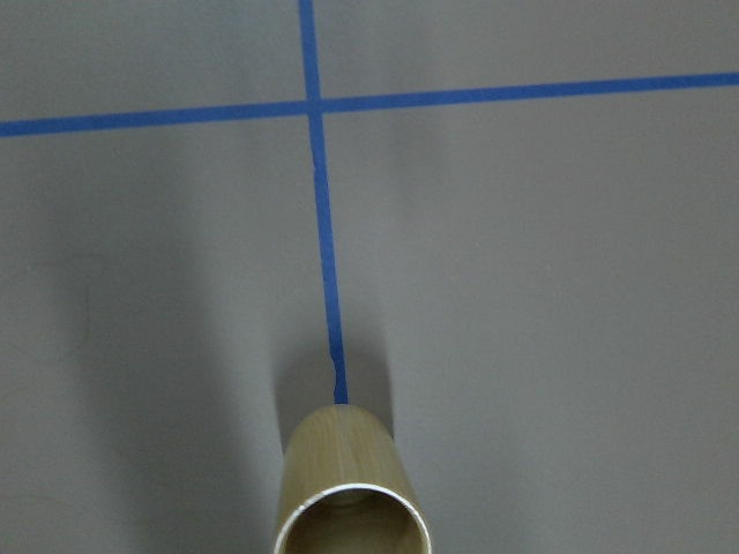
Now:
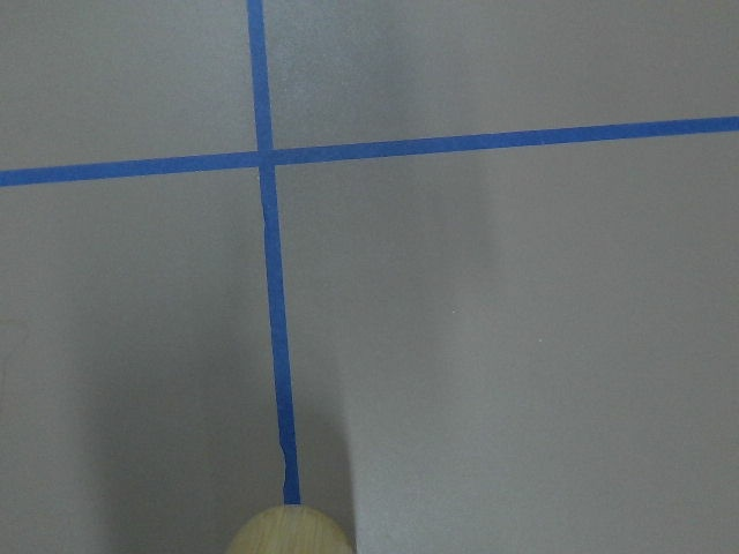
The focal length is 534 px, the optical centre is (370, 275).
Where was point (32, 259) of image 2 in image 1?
[107, 198]
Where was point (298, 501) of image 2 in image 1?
[346, 401]
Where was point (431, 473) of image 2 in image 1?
[454, 378]
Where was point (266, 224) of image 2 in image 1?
[315, 168]
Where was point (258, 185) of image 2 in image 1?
[307, 132]
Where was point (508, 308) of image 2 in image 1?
[521, 242]
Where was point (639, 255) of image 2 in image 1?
[632, 197]
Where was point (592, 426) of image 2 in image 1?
[585, 339]
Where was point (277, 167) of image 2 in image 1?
[323, 115]
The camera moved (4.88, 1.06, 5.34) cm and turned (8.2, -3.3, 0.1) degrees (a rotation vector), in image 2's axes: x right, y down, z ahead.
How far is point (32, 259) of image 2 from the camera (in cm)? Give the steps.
Match in image 1: (107, 198)
Lens distortion: small
With the camera's turn undone = (107, 198) rotated by (-8.2, 3.3, -0.1) degrees = (147, 276)
Shift in x = 147 - 32 = 115 px
Pixels from centre = 147 - 370 = -223 px
Depth = (focal length * move right - pixels from centre * move ahead) / shift = (534 * 4.88 - (-223) * 5.34) / 115 = (2605.92 - (-1190.82)) / 115 = 3796.74 / 115 = 33.0 cm
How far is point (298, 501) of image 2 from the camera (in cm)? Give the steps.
Match in image 1: (346, 401)
Lens distortion: small
With the camera's turn undone = (346, 401) rotated by (-8.2, 3.3, -0.1) degrees = (377, 485)
Shift in x = 377 - 298 = 79 px
Pixels from centre = 377 - 370 = 7 px
Depth = (focal length * move right - pixels from centre * move ahead) / shift = (534 * 4.88 - 7 * 5.34) / 79 = (2605.92 - 37.38) / 79 = 2568.54 / 79 = 32.5 cm
